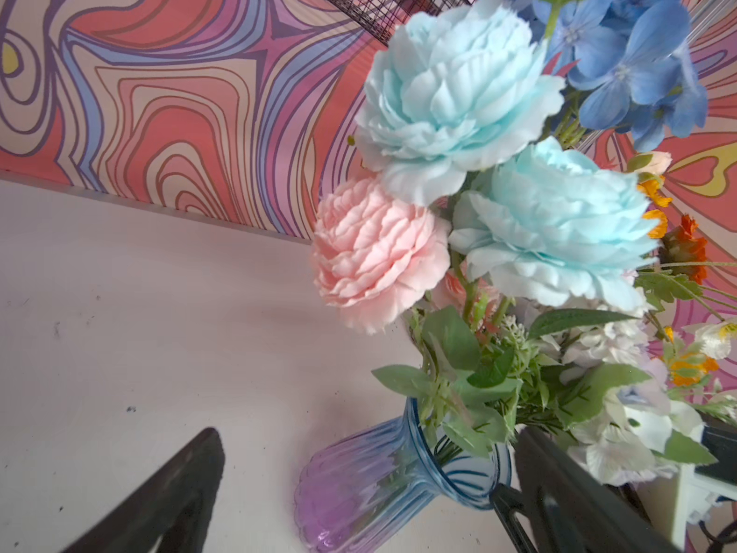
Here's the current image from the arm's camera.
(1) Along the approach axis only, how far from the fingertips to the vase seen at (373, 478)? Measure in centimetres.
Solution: ~10.8 cm
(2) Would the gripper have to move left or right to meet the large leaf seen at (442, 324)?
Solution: Right
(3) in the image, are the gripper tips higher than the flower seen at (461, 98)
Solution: No
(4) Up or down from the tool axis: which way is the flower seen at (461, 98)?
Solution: Up
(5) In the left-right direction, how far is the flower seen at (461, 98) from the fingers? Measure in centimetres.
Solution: Right: 3.0 cm
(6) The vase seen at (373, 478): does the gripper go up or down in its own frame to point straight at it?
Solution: Down
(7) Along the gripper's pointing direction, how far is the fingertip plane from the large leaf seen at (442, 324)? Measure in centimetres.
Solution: ~7.8 cm
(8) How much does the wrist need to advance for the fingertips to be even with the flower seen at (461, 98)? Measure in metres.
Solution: ~0.048 m
